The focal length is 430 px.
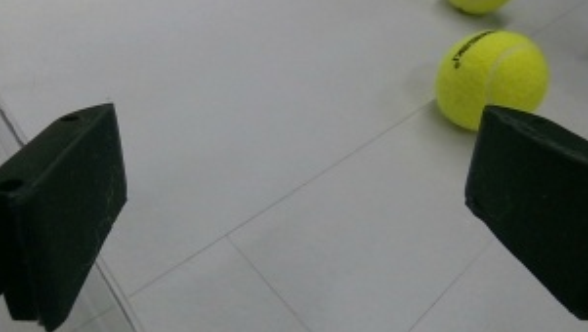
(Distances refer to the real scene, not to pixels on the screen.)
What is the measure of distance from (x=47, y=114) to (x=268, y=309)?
0.176 meters

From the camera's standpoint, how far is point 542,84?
265mm

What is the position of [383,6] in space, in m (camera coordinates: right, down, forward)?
(0.085, -0.151, 0.406)

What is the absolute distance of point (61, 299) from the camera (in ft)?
0.235

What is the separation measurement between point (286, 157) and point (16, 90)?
175 mm

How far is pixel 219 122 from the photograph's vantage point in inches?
10.52

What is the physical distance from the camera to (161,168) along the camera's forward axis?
234mm

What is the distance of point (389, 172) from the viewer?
0.863ft

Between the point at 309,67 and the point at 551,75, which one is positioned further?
the point at 551,75

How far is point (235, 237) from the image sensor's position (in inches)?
8.42

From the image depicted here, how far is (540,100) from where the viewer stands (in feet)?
0.884

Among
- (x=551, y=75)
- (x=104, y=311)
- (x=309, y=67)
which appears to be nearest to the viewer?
(x=104, y=311)

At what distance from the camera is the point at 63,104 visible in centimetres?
25.5

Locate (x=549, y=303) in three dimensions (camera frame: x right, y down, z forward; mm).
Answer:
(129, 69, 220)

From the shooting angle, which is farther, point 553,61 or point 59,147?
point 553,61

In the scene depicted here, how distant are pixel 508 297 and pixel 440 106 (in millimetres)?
130

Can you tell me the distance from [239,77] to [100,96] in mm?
94

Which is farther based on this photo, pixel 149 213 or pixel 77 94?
pixel 77 94

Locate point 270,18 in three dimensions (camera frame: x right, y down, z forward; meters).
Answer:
(-0.020, -0.126, 0.361)

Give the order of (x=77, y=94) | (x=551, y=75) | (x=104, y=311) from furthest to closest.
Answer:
(x=551, y=75), (x=77, y=94), (x=104, y=311)

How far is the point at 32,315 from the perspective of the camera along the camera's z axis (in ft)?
0.226

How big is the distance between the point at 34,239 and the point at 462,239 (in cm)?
22.1

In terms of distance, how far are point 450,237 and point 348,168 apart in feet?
0.223
